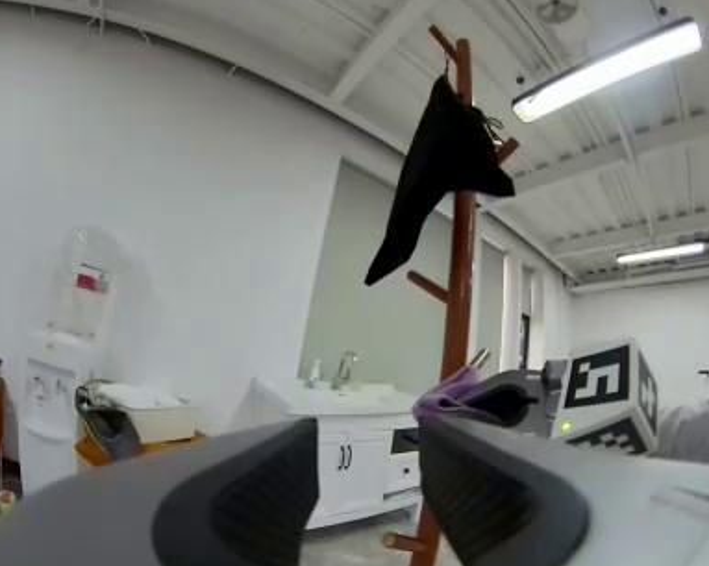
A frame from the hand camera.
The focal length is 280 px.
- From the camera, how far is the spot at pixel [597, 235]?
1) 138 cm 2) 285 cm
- 2
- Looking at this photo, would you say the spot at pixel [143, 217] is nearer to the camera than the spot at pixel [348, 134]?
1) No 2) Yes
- 2
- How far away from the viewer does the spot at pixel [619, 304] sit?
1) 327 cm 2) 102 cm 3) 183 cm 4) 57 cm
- 1
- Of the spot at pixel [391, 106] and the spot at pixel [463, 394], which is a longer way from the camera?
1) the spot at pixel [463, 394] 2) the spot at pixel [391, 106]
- 2
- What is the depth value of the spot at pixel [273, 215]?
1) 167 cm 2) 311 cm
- 1
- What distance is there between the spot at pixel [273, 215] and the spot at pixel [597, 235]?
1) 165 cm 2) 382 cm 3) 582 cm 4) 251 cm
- 2
